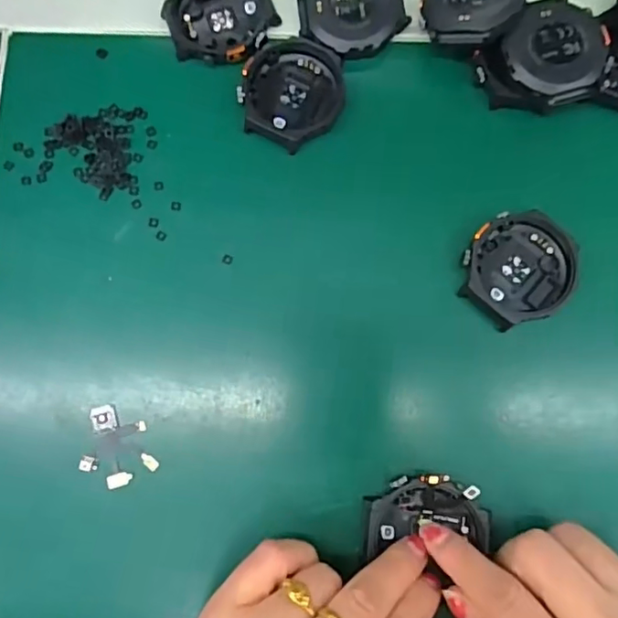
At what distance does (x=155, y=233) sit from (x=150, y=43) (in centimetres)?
10.1

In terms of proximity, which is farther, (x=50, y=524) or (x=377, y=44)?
(x=377, y=44)

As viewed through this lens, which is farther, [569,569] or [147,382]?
[147,382]

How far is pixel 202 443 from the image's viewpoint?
0.801 ft

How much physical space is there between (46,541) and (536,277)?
25.0cm

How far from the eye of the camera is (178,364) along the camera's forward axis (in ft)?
0.818

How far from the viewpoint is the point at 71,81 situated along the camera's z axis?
27.4 cm

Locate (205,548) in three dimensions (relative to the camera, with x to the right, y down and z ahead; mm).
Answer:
(-44, 103, 234)

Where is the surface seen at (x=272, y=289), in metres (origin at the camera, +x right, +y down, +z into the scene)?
(-0.017, -0.009, 0.258)

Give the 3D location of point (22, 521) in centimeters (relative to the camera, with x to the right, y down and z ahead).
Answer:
(-12.5, 9.3, 23.7)

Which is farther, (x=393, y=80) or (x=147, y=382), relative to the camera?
(x=393, y=80)

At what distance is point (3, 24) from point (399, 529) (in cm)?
31.7

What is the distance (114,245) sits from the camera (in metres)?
0.259

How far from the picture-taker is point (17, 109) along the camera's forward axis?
0.899ft

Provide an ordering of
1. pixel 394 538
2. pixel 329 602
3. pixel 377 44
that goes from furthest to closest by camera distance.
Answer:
1. pixel 377 44
2. pixel 394 538
3. pixel 329 602

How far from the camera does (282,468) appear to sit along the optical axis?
0.243 meters

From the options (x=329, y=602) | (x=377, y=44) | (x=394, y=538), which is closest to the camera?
(x=329, y=602)

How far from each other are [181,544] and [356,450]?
0.087m

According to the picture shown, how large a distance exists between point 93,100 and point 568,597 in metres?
0.298

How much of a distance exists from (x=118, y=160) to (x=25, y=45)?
0.085 meters

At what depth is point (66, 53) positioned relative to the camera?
0.911 feet

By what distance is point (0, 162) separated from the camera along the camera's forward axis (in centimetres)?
26.9

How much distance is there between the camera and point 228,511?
0.237 metres
